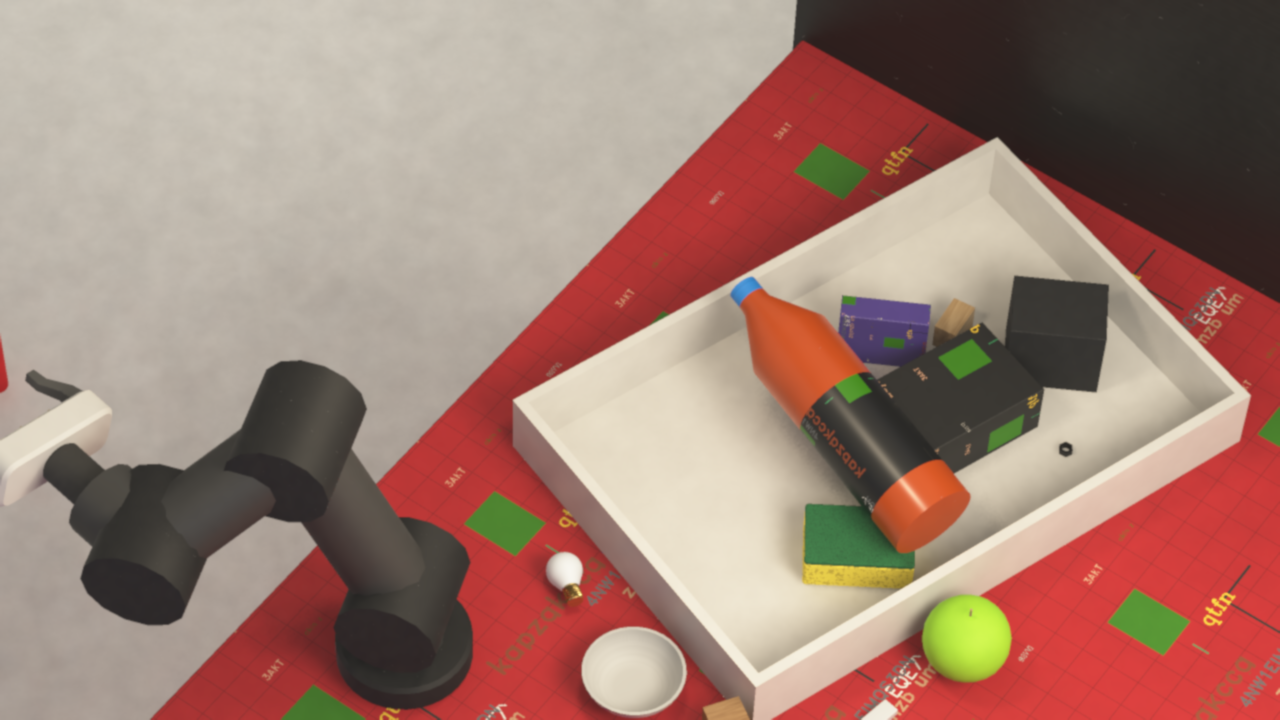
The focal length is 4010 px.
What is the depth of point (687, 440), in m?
3.96
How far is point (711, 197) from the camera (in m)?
4.16
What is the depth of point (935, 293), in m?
4.08
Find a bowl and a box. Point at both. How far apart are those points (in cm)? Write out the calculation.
Bowl: pixel (633, 672), depth ≈ 379.3 cm
Box: pixel (884, 329), depth ≈ 397.8 cm
Gap across the image ≈ 41.0 cm
Depth gap = 397.8 - 379.3 = 18.5 cm
Distance = sqrt(gap across the image^2 + depth gap^2) = sqrt(41.0^2 + 18.5^2) = 45.0 cm
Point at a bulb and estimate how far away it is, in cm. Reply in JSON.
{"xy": [566, 576], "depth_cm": 382.8}
